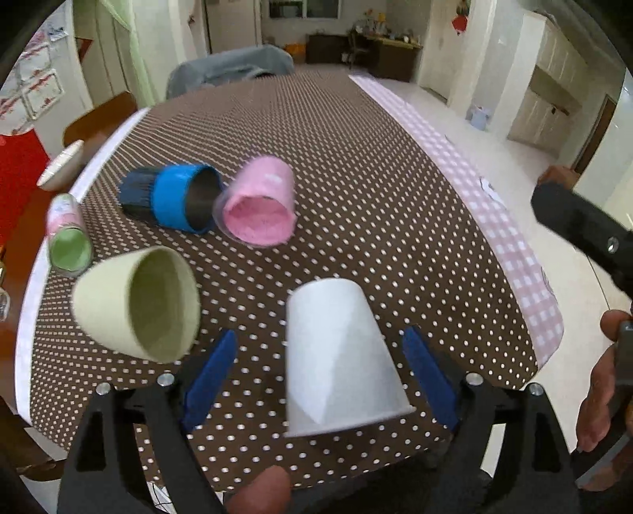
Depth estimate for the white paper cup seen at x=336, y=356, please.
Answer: 0.119 m
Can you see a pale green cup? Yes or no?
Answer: yes
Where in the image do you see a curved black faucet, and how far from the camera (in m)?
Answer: curved black faucet not found
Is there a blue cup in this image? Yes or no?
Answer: yes
